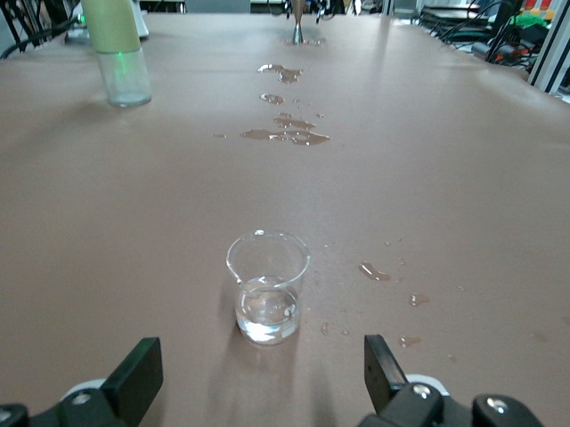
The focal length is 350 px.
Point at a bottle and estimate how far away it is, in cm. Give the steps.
Location: (109, 20)
Opposite edges: (97, 55), (140, 46)
Size in the image = √((140 - 97)² + (55 - 46)²) = 44 px
Physical size ≈ 6.7 cm
Distance = focal length · physical size / size in the image = 350 · 6.7 / 44 = 53.3 cm
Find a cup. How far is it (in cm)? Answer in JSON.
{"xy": [268, 261], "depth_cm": 23.2}
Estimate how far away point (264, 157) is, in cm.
44.0
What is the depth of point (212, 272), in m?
0.276
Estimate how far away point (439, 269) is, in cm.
28.3
